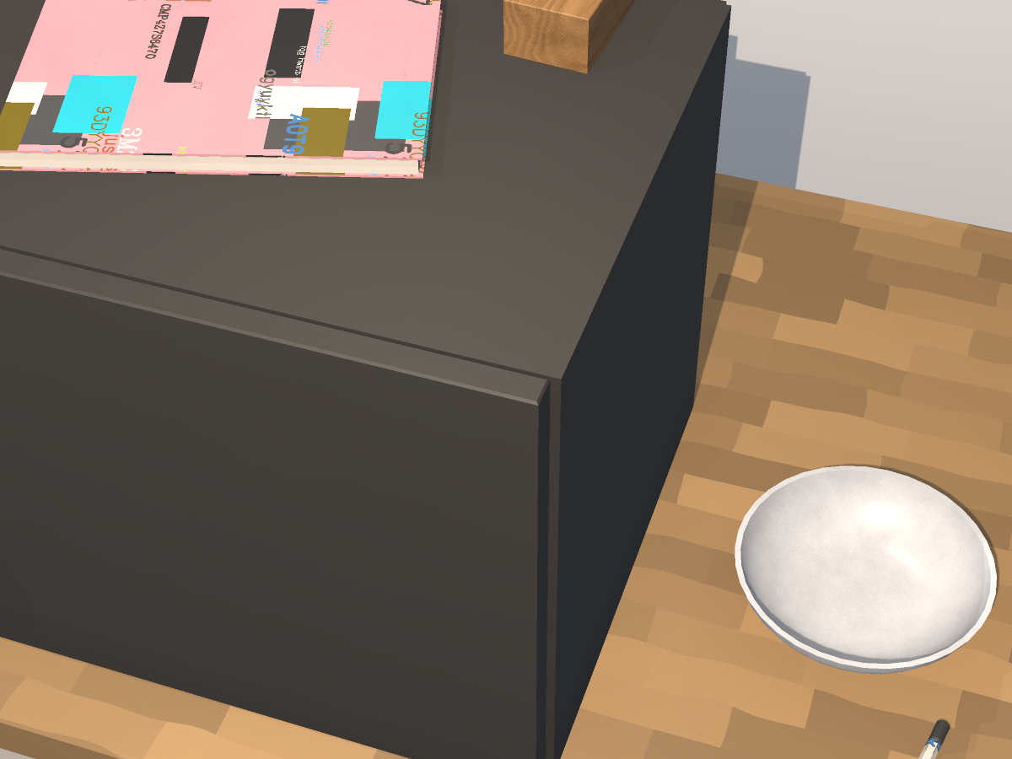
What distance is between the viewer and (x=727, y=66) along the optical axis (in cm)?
152.4

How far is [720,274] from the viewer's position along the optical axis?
1125mm

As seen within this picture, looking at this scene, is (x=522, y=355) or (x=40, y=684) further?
(x=40, y=684)

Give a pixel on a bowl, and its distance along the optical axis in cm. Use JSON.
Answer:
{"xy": [865, 569], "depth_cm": 95.4}

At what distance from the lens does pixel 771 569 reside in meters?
0.95

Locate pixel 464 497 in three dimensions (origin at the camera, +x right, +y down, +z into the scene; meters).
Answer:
(-0.017, 0.048, 0.720)

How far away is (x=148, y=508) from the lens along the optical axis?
2.627 feet

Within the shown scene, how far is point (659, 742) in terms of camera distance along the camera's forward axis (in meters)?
0.88

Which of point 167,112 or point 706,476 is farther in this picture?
point 706,476

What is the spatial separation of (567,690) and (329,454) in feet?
0.64

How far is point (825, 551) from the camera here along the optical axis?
962 millimetres

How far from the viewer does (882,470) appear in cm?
96.4

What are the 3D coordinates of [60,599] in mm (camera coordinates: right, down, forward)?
(-219, 108, 882)

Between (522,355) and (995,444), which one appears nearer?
(522,355)

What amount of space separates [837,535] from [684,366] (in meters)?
0.12

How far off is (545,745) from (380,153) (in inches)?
11.59

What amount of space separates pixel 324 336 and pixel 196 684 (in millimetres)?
276

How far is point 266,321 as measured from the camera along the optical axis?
699 mm
